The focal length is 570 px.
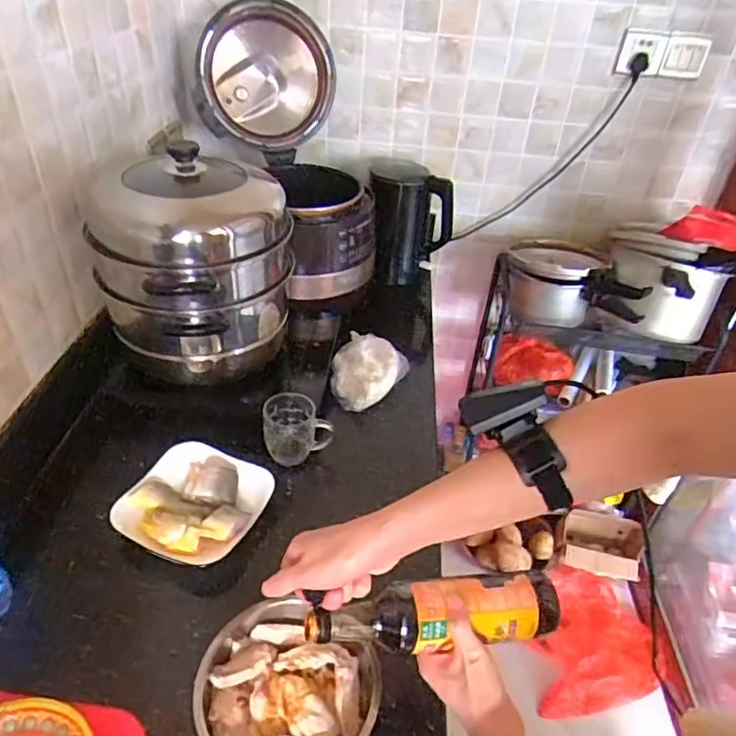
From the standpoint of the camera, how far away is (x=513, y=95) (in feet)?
4.001

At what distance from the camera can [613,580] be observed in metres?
1.556

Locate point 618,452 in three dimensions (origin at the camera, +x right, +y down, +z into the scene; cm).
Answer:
(19.0, 6.4, 42.9)

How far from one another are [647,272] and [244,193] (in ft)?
2.786

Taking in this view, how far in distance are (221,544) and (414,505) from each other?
14.13 inches

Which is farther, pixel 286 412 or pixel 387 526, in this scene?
pixel 286 412

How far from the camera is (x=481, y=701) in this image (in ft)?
1.541

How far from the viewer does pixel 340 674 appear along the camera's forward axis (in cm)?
57.6

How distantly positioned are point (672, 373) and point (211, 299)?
3.961 ft

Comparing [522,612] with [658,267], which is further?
[658,267]

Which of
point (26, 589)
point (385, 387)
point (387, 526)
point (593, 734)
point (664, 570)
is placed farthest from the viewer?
point (664, 570)

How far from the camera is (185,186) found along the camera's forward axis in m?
0.794

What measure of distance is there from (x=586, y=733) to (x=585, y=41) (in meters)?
1.533

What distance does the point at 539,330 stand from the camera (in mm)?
1288

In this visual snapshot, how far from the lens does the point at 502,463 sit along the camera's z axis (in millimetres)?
451

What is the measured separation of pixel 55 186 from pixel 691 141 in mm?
1289

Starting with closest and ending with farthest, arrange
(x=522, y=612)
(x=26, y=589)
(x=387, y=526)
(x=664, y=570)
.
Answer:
(x=387, y=526), (x=522, y=612), (x=26, y=589), (x=664, y=570)

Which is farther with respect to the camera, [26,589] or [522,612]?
[26,589]

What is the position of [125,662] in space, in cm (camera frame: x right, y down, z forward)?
(-30.7, 37.5, 71.8)

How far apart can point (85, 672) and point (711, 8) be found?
1.562m

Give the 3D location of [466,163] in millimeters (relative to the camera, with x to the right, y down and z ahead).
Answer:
(232, -481, 1331)

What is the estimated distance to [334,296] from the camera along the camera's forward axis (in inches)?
43.34

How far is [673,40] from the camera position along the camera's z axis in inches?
44.77
